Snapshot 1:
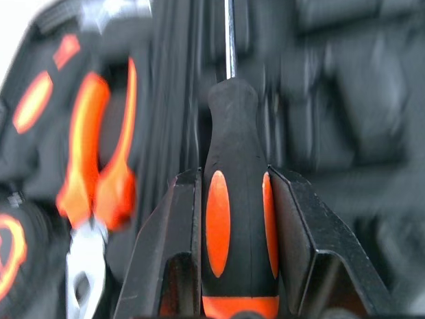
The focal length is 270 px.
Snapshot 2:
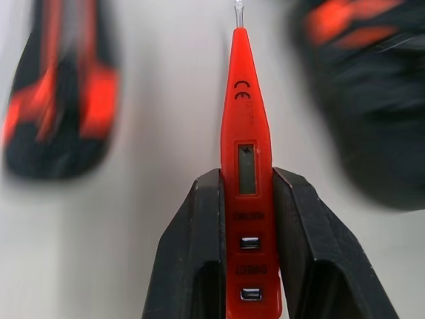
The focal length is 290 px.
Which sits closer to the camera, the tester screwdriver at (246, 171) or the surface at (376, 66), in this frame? the tester screwdriver at (246, 171)
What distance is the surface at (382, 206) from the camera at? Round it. about 12 cm
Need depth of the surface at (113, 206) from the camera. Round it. about 12 cm
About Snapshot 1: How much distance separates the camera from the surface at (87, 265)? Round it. about 12 cm
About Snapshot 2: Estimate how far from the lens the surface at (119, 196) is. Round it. about 12 cm
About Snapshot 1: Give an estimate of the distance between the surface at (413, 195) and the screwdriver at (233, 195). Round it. about 6 cm
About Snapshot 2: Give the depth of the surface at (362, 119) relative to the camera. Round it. about 13 cm
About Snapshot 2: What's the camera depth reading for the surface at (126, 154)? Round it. about 13 cm
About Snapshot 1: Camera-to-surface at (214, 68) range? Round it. about 13 cm
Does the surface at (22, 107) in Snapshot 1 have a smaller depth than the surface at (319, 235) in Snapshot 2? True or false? false
